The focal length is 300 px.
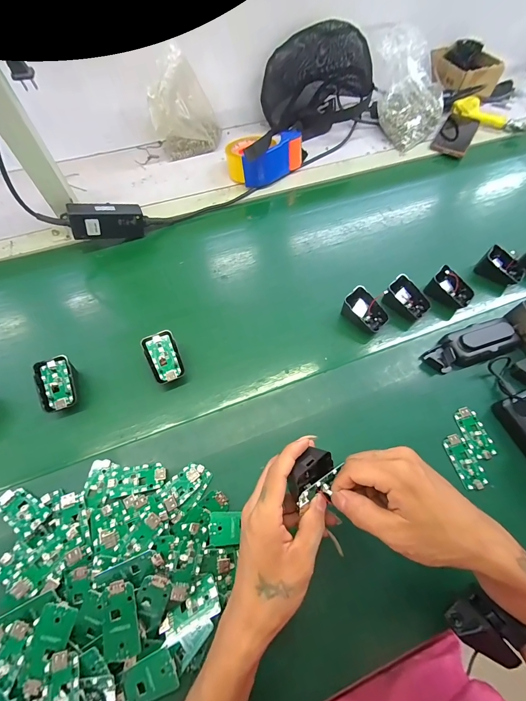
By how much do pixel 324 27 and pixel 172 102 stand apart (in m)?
0.343

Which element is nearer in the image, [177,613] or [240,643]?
[240,643]

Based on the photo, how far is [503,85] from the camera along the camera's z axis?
2.643ft

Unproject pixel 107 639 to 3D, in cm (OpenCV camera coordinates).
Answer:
(-14.1, 26.3, 27.1)

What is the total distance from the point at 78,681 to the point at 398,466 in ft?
1.106

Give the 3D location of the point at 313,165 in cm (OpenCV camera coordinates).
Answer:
(11.1, -40.5, 65.3)

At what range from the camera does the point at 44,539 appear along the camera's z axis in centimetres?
31.5

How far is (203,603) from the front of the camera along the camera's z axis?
0.291 meters

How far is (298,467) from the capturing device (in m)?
0.259

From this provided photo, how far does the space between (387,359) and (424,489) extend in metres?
0.230

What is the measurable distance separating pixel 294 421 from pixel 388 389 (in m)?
0.142

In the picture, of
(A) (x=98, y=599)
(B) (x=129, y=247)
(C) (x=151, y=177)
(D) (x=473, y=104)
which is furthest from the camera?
(D) (x=473, y=104)

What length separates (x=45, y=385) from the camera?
15.33 inches

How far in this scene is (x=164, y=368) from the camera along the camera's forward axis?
41.0 centimetres

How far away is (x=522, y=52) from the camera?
88.0 cm

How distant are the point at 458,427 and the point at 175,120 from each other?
0.767 metres

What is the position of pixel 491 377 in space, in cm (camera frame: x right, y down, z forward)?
(32.4, 3.9, 42.2)

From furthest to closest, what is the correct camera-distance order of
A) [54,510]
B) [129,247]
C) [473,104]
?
[473,104] → [129,247] → [54,510]

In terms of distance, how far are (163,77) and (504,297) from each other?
74.5 cm

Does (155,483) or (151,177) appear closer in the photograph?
(155,483)

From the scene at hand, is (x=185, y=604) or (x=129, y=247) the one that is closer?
(x=185, y=604)

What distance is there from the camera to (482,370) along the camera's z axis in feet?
1.405

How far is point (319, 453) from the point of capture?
26.8 cm
